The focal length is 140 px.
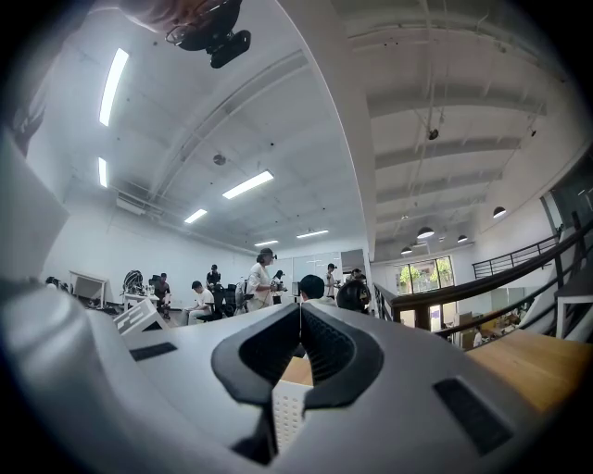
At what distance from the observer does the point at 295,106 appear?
1771 mm

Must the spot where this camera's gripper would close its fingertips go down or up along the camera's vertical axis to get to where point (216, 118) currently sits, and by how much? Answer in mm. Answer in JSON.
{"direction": "up", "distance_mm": 1931}

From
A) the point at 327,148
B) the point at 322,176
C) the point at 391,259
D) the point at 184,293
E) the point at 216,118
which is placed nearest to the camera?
the point at 216,118

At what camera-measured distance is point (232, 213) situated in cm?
483.0

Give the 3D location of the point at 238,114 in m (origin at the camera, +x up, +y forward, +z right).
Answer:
(2.007, 1.795, -1.046)

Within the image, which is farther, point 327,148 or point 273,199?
point 273,199

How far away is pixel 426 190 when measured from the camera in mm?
3418

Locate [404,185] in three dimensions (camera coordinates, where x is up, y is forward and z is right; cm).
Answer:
(147.2, 353.0, 308.4)

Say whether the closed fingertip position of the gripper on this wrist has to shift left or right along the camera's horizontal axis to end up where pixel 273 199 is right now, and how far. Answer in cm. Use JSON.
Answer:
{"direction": "left", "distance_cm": 84.6}

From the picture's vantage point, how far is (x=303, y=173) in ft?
10.70

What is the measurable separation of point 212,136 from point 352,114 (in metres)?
2.67

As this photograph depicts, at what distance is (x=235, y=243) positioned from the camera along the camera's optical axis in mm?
6079

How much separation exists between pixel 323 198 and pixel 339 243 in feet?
6.84

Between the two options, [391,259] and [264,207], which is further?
[391,259]

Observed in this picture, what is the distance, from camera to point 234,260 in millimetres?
6038

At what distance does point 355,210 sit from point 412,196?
2028mm

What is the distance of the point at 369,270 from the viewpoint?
15.450 feet

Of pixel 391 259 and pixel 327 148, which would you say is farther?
pixel 391 259

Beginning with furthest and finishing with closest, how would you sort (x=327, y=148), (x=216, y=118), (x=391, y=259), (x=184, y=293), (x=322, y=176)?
1. (x=391, y=259)
2. (x=184, y=293)
3. (x=322, y=176)
4. (x=327, y=148)
5. (x=216, y=118)

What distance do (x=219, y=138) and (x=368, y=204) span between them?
2914 mm

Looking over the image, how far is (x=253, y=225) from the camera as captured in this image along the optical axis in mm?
5868

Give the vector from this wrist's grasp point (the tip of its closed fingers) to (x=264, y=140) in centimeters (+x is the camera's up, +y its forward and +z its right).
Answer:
(186.7, 224.5, -70.0)

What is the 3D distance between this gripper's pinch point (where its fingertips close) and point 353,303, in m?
0.78

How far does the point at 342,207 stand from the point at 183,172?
488.0cm

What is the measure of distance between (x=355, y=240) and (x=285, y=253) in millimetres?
3101

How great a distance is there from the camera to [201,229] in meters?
5.14

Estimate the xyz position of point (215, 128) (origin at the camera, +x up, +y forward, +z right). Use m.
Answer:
(1.759, 1.770, -1.418)
